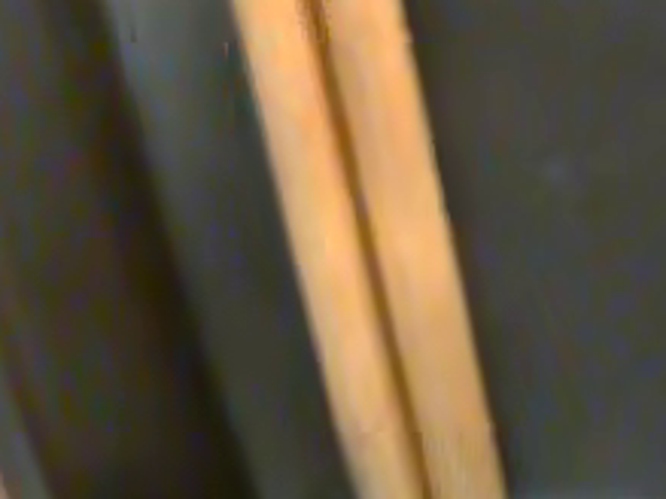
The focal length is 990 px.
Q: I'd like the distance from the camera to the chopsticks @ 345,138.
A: roughly 8.6 cm
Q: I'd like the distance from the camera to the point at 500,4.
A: roughly 8.3 cm
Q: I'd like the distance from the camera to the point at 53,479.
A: roughly 10.1 cm
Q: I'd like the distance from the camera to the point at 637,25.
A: roughly 8.1 cm
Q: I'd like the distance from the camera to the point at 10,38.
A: roughly 9.2 cm
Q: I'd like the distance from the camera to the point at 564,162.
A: roughly 8.5 cm
